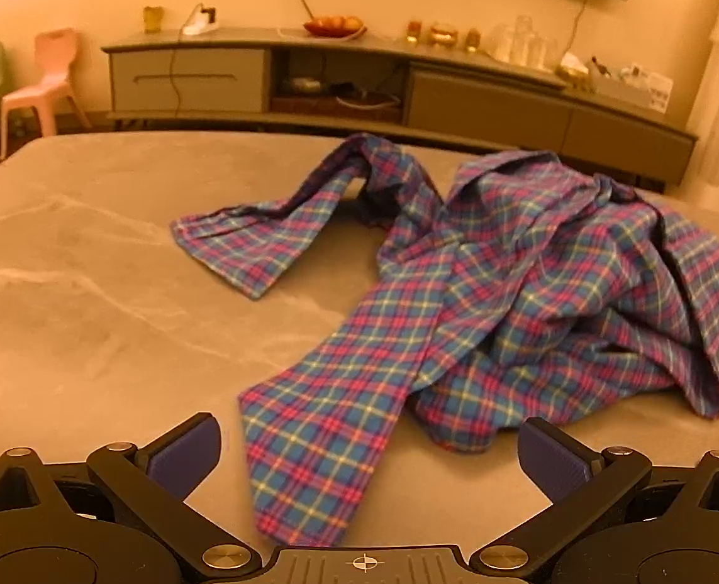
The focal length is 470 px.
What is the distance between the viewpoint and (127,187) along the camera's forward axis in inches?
20.84

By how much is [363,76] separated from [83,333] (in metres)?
1.691

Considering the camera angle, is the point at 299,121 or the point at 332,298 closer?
the point at 332,298

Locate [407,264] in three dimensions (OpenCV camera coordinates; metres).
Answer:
(0.036, -0.021, 0.356)

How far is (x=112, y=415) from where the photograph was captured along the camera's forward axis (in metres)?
0.283

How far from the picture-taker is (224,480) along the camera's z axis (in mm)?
253

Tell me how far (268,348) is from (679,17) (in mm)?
2333

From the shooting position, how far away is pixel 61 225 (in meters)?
0.456

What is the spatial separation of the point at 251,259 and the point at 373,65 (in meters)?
1.591

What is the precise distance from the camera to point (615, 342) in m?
0.282

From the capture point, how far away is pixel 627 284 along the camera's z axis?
0.265 metres

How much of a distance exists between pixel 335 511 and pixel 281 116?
1.646m

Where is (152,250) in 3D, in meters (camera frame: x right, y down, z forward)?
(-0.202, -0.043, 0.431)

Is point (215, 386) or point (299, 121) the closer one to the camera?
point (215, 386)

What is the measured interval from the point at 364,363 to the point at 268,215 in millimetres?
208

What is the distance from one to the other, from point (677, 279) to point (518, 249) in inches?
5.25

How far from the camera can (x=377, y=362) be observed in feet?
0.926

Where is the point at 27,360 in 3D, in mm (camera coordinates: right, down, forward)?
(-266, 50, 307)

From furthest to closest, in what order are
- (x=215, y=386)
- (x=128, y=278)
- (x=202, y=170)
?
(x=202, y=170), (x=128, y=278), (x=215, y=386)

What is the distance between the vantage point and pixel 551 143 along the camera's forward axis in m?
1.651

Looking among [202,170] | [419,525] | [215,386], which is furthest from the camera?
[202,170]

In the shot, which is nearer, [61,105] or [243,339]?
[243,339]

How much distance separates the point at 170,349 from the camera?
33.5 cm
